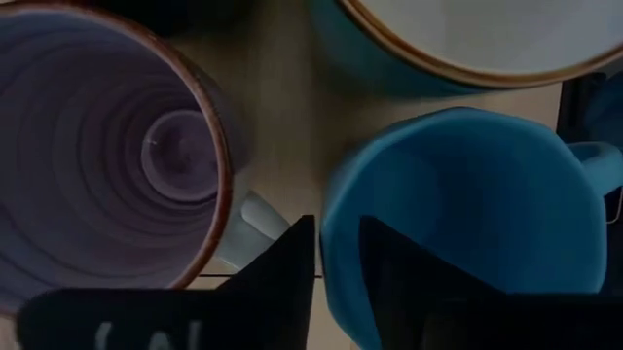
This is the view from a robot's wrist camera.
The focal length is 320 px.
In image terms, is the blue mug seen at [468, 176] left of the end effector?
no

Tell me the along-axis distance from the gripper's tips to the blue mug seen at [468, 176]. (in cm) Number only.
3.9

